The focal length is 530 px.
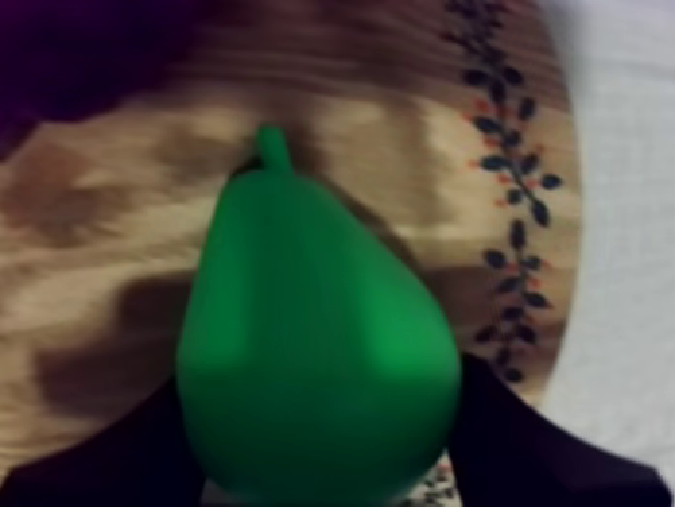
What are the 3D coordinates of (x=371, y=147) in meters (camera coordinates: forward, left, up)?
(0.137, -0.009, 0.028)

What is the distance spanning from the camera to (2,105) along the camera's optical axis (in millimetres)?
90

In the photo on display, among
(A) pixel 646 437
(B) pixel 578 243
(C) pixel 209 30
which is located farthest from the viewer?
(A) pixel 646 437

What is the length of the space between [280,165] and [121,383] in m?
0.077

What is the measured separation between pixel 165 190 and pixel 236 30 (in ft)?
0.151

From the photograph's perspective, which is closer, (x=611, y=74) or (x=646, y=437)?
(x=611, y=74)

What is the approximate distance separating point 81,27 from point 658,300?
209mm

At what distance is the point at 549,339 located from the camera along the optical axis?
5.98 inches

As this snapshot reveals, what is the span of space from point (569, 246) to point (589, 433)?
91 millimetres

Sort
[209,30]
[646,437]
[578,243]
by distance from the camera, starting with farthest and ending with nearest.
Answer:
[646,437] > [578,243] > [209,30]

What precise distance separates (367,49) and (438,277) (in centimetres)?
6.6

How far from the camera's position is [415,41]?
132 millimetres

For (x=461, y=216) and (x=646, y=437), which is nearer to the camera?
(x=461, y=216)

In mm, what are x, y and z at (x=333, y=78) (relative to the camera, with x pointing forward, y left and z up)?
(132, 1, 46)

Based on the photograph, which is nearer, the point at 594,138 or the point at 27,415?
the point at 27,415

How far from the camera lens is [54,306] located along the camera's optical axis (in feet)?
0.427

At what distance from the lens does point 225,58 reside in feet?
0.418

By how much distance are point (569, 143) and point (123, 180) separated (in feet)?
0.409

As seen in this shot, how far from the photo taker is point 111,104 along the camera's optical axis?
121 millimetres

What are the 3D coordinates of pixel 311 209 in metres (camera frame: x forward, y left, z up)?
(0.114, 0.006, 0.010)

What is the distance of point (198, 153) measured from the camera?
13.1cm

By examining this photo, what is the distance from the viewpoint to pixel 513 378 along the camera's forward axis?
0.502 feet

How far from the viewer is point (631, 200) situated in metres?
0.166
